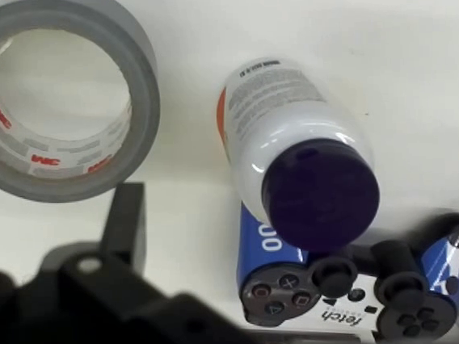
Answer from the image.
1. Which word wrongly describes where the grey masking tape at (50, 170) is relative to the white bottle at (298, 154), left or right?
Right
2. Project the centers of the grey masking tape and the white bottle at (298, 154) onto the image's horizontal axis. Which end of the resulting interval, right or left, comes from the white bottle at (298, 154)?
Right
